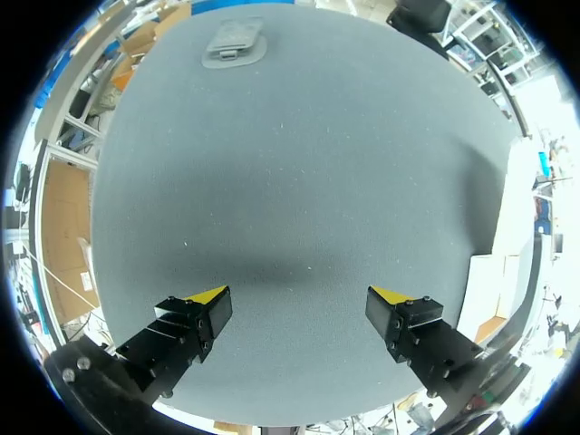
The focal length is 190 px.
How far apart, point to point, are the spot at [294, 325] and the spot at [368, 150]?
(A) 40.5 centimetres
(B) 18.7 centimetres
B

From where this photo was taken, how far away is the spot at [368, 150]?
(A) 10.1 centimetres
(B) 17.7 centimetres
B

Is the spot at [395, 252] or the spot at [430, 333] the nearer one?
(A) the spot at [395, 252]
(B) the spot at [430, 333]
B

For this image, determine the depth of the spot at [326, 255].
(A) 23.7 centimetres
(B) 16.8 centimetres
(C) 33.4 centimetres
B

Let me know whether the spot at [294, 325] is farther from the camera than 40 centimetres.
(A) No
(B) Yes
A

How far back from the lens is the spot at [243, 346]?
(A) 68.4 centimetres
(B) 15.5 centimetres
(C) 143.6 centimetres
(D) 32.6 centimetres
B

How far away from the viewer does the spot at [310, 131] sit?
(A) 11.1 centimetres
(B) 16.9 centimetres
B

What is the Euclidean distance between the spot at [243, 346] and the spot at [310, 131]?
(A) 22.1 centimetres
(B) 48.1 centimetres
(C) 10.1 centimetres
(D) 4.7 centimetres
A

